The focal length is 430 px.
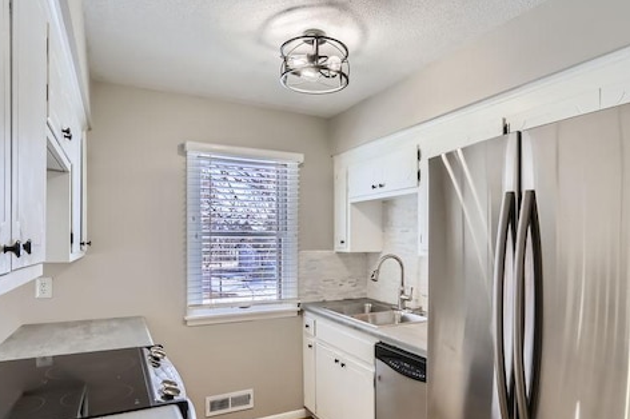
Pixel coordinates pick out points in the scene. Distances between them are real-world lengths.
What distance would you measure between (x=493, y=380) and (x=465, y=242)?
495 mm

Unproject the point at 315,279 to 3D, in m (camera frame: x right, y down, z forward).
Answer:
(0.01, 0.60, 3.65)

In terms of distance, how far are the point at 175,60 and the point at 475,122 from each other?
179cm

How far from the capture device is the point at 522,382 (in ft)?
4.13

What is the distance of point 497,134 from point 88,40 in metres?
2.22

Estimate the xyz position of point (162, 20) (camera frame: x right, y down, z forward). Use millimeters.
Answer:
(-738, -916, 2248)

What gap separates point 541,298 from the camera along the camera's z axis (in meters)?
1.24

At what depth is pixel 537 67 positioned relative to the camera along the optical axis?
1.96m

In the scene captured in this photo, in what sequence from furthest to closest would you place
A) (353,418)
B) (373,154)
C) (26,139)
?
1. (373,154)
2. (353,418)
3. (26,139)

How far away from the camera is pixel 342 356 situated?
9.52 feet

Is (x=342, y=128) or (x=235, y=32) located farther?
(x=342, y=128)

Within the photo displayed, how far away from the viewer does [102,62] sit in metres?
2.77

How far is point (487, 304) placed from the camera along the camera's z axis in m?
1.43

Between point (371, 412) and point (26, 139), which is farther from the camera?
point (371, 412)

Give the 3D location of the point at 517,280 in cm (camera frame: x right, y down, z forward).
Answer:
(64, 23, 130)

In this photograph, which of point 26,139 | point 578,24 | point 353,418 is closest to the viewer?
point 26,139

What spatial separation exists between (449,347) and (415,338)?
0.68 metres

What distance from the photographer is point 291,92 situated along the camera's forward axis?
10.6 feet

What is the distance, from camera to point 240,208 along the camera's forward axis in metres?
3.45

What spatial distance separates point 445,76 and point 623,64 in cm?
102

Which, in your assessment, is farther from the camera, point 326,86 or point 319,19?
point 326,86

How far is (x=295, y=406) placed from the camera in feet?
11.4

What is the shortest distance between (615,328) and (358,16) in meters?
1.72
